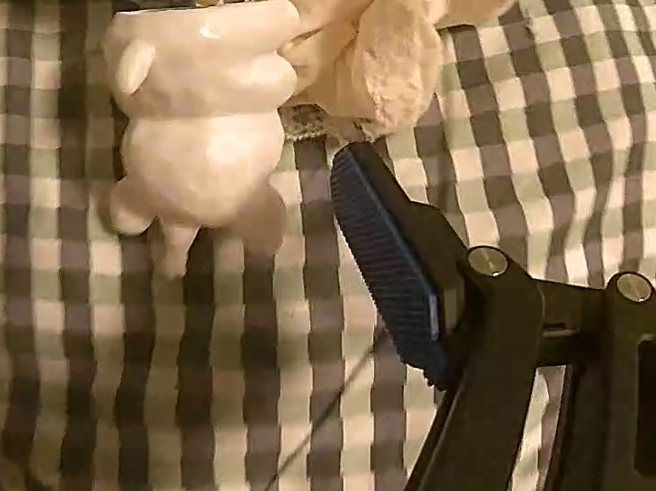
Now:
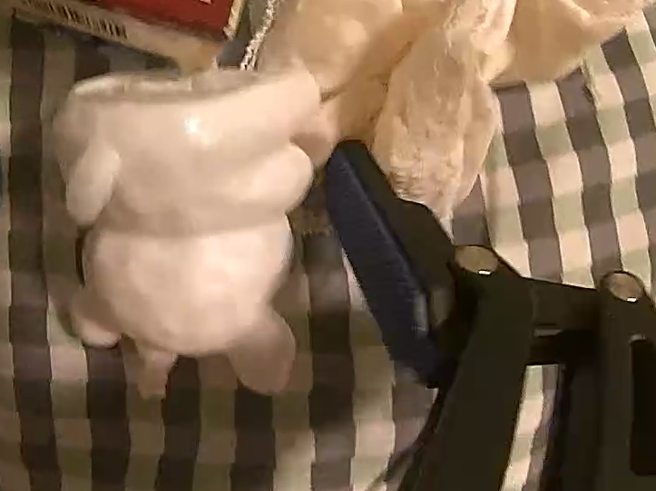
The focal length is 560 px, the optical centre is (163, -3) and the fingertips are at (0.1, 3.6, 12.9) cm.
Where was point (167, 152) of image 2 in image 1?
[187, 43]
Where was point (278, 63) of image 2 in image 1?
out of view
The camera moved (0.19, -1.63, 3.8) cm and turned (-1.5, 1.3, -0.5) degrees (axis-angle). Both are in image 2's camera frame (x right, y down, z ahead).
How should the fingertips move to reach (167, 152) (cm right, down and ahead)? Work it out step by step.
In image 1: (187, 43)
Lens distortion: small
With the camera's turn undone = (187, 43) rotated by (1.5, -1.3, 0.5) degrees = (174, 28)
Shift in y = 28 - 152 = -124 px
Pixels from centre = 28 - (-3) = 31 px
Depth = (focal length * move down - pixels from centre * move ahead) / shift = (560 * (-1.63) - 31 * 3.8) / (-124) = (-912.8 - 117.8) / (-124) = -1030.6 / (-124) = 8.3 cm
Right of the camera = (x - centre x) * depth / focal length = (167 - 163) * 8.3 / 560 = 0.1 cm
Down from the camera = (y - centre y) * depth / focal length = (152 - (-3)) * 8.3 / 560 = 2.3 cm
From the fingertips = (right, down, depth) - fingertips = (0.1, 2.3, 8.3) - (0.1, 3.6, 12.9) = (0.0, -1.3, -4.6) cm
Between the fingers? no
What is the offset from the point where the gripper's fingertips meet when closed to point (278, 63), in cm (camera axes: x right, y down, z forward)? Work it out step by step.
In image 1: out of view, so can't triangulate
Depth by eye ≈ 11.0 cm
Right of the camera = (x - centre x) * depth / focal length = (278 - 163) * 11.0 / 560 = 2.3 cm
Down from the camera = (y - centre y) * depth / focal length = (63 - (-3)) * 11.0 / 560 = 1.3 cm
From the fingertips = (right, down, depth) - fingertips = (2.3, 1.3, 11.0) - (0.1, 3.6, 12.9) = (2.2, -2.3, -1.9) cm
Between the fingers? no
